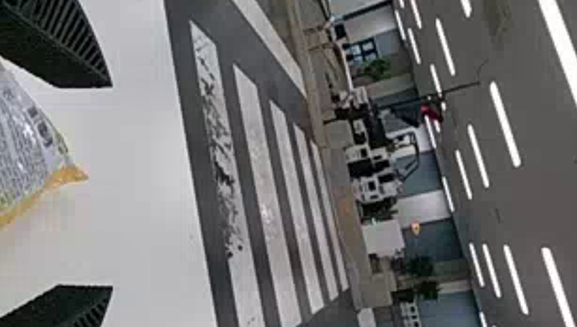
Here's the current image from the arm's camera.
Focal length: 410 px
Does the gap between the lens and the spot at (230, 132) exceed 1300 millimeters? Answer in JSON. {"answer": true}
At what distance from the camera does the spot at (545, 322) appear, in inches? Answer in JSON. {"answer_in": 255.1}
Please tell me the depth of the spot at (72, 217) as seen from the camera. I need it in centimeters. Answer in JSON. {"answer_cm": 37.5}
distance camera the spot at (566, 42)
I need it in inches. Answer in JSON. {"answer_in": 146.2}
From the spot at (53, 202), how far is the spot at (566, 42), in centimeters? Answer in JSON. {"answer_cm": 435.5}
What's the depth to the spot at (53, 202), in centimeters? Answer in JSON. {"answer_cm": 36.0}
